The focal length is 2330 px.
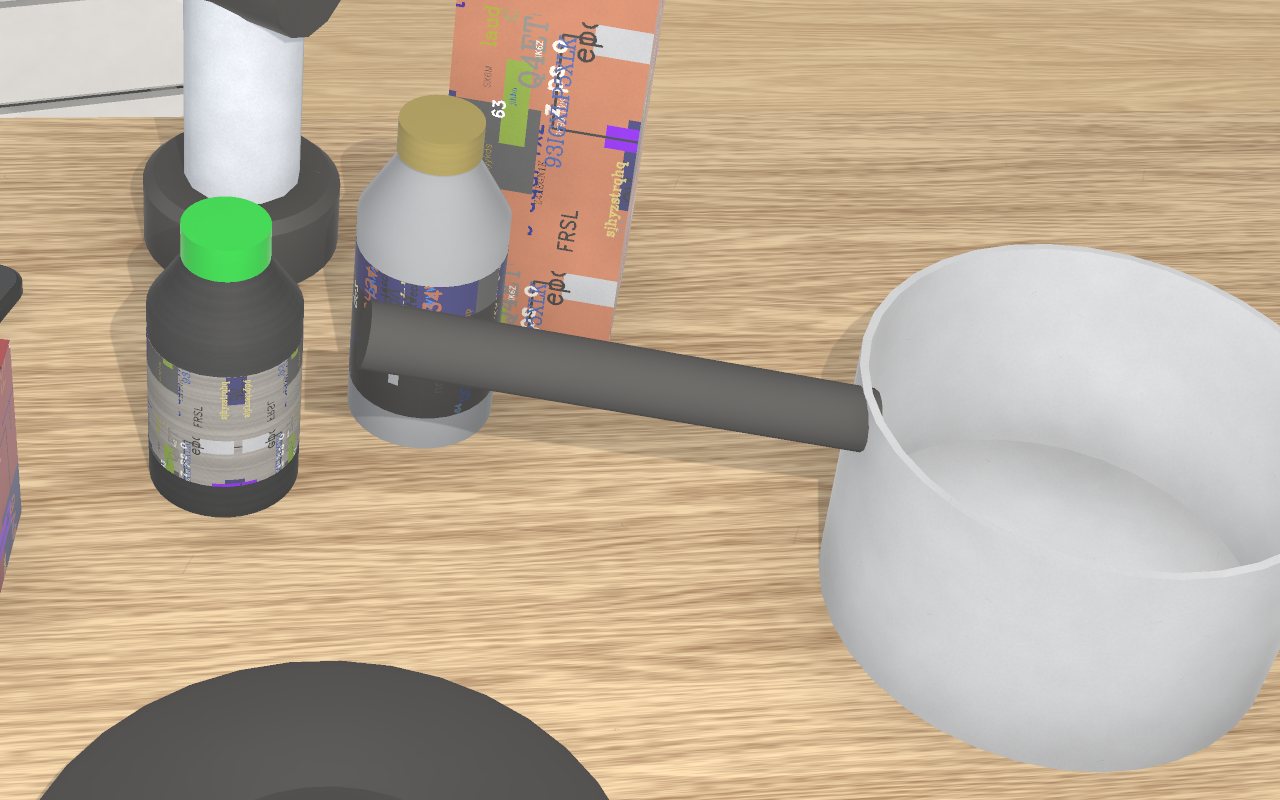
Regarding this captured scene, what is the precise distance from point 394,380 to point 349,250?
4.74 inches

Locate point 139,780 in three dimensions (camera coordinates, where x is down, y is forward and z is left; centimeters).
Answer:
(11.7, 71.5, 15.4)

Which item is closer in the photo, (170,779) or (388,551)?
(170,779)

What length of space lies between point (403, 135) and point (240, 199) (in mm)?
59

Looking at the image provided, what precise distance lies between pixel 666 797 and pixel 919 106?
169.5 centimetres

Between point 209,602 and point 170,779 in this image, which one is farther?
point 209,602

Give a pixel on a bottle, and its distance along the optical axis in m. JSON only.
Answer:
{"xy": [224, 365], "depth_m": 0.777}

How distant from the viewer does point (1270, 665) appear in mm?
798

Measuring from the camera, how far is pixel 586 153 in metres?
0.856

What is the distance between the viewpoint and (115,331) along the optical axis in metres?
0.891

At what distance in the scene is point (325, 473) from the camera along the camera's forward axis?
2.775 feet

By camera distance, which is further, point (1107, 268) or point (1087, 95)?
point (1087, 95)

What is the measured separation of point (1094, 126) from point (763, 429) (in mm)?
393

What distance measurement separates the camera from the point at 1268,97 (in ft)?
8.090

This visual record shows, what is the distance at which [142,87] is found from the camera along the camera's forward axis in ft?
6.643

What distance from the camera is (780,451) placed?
88.6 cm

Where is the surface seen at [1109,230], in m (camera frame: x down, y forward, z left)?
(-0.074, 1.023, -0.206)

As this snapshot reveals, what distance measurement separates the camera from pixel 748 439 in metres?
0.889
